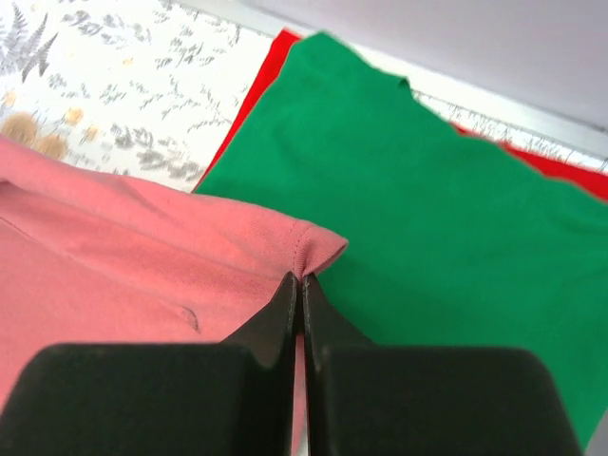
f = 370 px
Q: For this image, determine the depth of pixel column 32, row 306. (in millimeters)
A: 237 millimeters
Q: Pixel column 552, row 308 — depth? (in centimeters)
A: 18.1 centimeters
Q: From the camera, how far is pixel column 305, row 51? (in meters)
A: 0.242 meters
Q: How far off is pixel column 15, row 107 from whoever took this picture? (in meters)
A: 0.353 meters
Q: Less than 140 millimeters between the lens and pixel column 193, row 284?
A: no
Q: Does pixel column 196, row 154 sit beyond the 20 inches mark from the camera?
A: no
